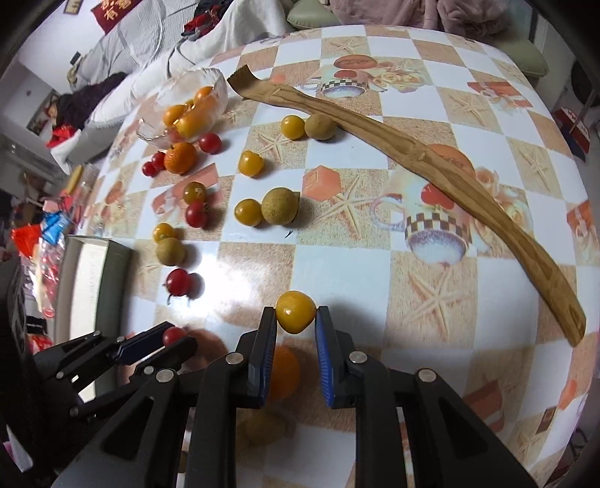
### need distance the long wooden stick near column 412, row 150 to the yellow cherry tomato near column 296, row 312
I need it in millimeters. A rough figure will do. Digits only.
143

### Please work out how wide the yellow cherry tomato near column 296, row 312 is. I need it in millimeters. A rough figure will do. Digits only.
21

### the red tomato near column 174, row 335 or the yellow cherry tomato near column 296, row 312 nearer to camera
yellow cherry tomato

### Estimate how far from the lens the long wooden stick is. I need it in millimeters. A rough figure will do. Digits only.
145

